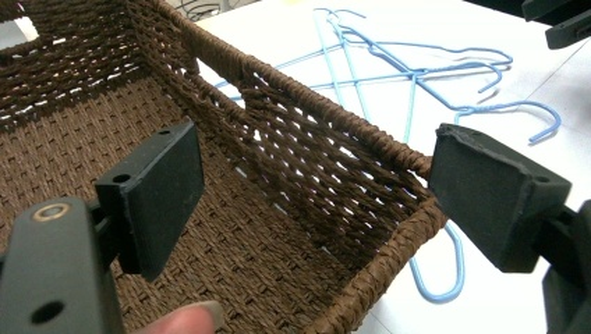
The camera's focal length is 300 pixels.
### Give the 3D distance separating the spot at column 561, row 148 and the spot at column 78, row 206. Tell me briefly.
Roughly 390mm.

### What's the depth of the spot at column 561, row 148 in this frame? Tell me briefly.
Maybe 298mm.

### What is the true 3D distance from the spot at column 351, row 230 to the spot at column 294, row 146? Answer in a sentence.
That's roughly 63mm.

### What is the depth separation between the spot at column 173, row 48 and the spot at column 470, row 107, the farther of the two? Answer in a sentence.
The spot at column 470, row 107 sits 65mm further back.

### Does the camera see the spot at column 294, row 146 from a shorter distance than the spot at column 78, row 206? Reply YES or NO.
NO

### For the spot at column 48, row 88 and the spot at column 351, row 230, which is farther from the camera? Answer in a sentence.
The spot at column 48, row 88 is deeper.

